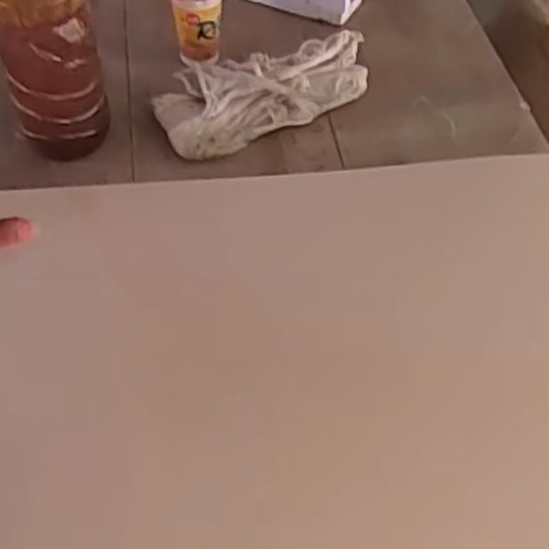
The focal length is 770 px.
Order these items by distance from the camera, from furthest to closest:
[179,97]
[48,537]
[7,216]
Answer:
[179,97], [7,216], [48,537]

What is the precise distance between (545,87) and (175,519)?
3.157 feet

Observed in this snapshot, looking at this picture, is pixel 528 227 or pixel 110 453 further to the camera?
pixel 528 227

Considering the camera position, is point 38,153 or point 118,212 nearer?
point 118,212

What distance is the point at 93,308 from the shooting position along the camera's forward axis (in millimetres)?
597

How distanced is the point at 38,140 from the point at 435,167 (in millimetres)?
379

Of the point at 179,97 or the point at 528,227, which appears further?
the point at 179,97

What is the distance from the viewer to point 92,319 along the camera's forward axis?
59.5cm

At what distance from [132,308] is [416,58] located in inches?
17.71

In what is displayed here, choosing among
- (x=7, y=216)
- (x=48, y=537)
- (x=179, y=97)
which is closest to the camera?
(x=48, y=537)

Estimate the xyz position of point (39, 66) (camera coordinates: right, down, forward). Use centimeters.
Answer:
(-20.0, -17.8, 64.2)

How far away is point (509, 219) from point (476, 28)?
1.036 ft

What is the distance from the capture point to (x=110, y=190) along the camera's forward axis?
65.2 centimetres

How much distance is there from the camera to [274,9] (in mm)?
901

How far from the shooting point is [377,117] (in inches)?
30.73

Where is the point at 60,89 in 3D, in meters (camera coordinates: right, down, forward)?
(-0.188, -0.163, 0.662)

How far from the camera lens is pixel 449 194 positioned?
667 millimetres

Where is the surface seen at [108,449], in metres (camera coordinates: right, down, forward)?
(-0.125, 0.131, 0.586)

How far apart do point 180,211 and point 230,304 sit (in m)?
0.093

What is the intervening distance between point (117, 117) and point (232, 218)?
0.215 m

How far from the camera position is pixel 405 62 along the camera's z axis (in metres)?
0.841

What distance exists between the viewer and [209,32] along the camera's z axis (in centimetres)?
79.2

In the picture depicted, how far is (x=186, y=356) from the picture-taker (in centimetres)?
59.2
